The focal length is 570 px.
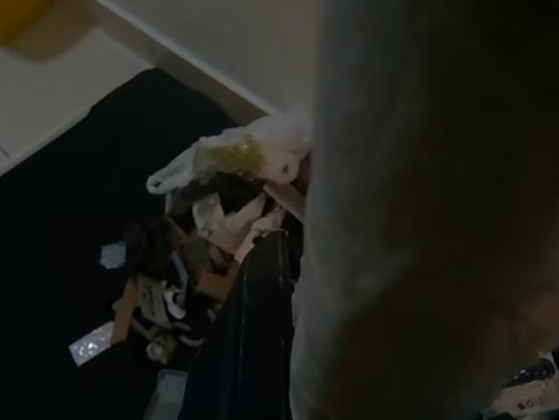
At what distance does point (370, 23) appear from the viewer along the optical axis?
4.8 centimetres

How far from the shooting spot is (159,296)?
843mm

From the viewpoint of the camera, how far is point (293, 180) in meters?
0.876

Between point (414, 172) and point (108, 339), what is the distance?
85.1 cm

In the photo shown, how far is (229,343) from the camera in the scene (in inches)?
2.95

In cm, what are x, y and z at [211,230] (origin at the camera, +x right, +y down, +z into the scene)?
(-10.4, 3.1, 86.3)

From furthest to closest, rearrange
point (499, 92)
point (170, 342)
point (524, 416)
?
point (170, 342) → point (524, 416) → point (499, 92)

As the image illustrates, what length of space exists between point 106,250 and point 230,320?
0.863m

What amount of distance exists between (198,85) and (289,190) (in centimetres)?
31.4

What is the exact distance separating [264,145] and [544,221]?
2.631 feet

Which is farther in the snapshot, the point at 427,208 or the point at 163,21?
the point at 163,21

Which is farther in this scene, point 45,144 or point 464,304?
point 45,144

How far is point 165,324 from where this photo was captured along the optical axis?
0.822 m

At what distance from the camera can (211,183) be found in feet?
2.857

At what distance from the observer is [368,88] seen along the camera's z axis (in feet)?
0.163

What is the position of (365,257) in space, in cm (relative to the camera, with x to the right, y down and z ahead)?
(0.9, 0.5, 5.6)

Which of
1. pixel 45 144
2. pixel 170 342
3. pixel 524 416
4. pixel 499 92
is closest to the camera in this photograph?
pixel 499 92

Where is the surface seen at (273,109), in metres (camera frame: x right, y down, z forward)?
(-0.009, -0.170, 0.949)

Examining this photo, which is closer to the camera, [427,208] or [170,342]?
[427,208]

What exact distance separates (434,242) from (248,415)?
31 millimetres

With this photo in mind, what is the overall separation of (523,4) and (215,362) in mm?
56

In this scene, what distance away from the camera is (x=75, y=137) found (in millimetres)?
1024

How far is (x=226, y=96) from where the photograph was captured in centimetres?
100.8
